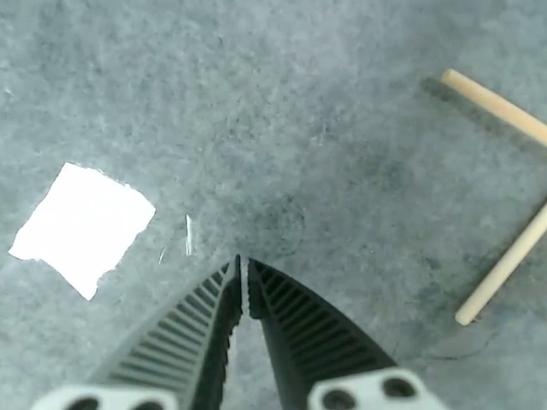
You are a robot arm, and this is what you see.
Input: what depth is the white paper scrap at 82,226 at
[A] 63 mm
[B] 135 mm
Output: B
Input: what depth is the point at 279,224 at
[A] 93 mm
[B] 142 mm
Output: B
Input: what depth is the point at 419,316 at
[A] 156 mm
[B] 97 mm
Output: A
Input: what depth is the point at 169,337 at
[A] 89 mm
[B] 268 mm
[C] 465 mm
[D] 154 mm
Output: A
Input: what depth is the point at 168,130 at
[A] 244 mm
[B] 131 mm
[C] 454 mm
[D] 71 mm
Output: B
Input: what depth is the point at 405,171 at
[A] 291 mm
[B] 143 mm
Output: B
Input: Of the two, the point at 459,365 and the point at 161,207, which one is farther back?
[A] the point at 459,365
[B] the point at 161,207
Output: A
